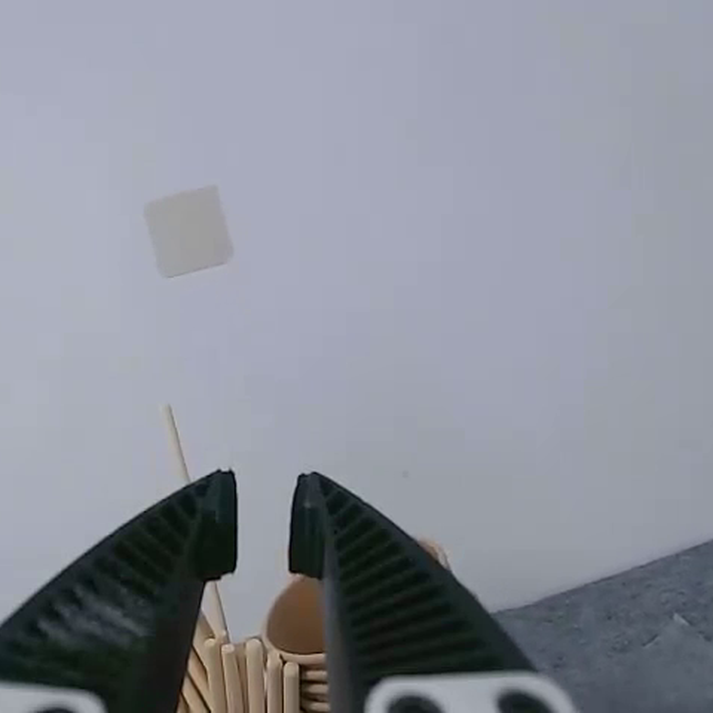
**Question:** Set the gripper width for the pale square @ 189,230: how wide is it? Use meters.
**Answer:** Maybe 0.056 meters.

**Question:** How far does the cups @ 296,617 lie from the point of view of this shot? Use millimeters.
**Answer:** Maybe 273 millimeters.

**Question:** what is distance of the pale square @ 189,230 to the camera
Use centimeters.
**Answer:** It's roughly 49.8 centimeters from the lens.

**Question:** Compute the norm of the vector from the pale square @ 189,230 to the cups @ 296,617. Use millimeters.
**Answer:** 311 millimeters or so.

